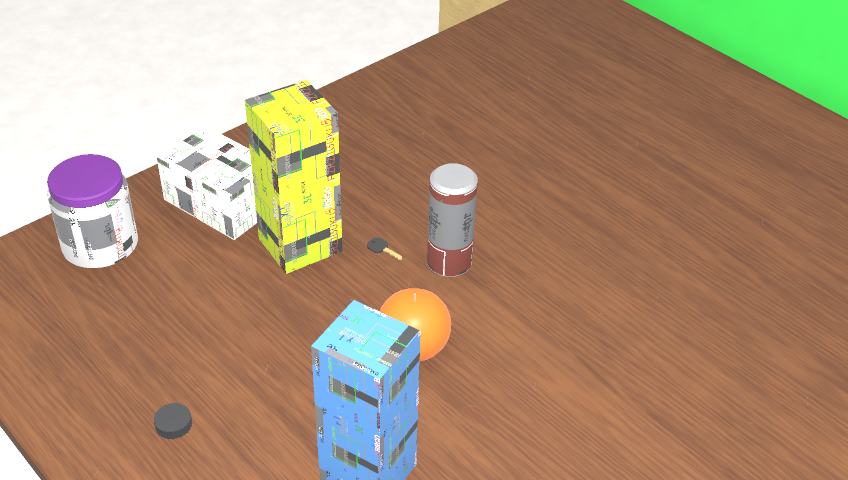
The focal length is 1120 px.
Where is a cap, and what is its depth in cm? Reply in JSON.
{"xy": [172, 421], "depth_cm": 113.2}
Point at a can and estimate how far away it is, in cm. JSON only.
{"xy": [451, 219], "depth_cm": 124.6}
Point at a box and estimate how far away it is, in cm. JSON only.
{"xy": [366, 396], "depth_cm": 96.5}
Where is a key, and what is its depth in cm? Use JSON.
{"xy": [381, 247], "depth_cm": 134.2}
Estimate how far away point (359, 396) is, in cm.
97.1
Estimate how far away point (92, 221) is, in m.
1.254
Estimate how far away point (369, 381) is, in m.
0.949
